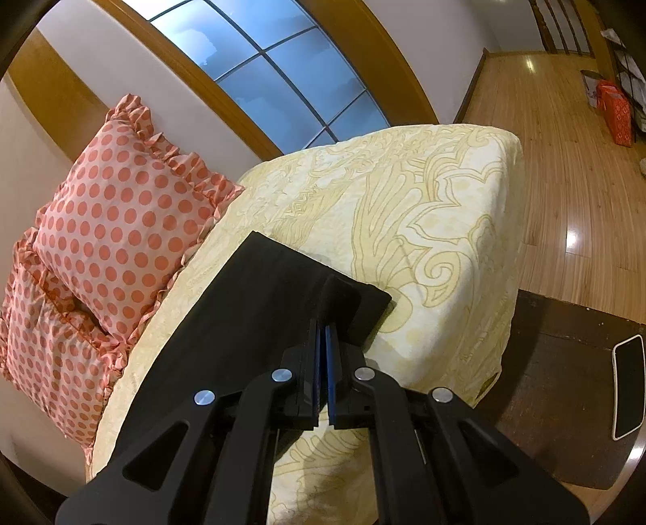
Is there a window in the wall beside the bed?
Yes, there is a window with dark bars beside the bed.

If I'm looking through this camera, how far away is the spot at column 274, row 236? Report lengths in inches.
9

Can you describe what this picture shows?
A black gripper reaches over a bed with a patterned pale cover, a black cloth and two ruffled polka-dot pillows, with a wooden floor off to the side.

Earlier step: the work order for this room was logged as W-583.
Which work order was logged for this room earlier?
The work order logged was W-583.

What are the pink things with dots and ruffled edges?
They are pillows.

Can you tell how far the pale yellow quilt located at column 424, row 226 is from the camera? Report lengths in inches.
5

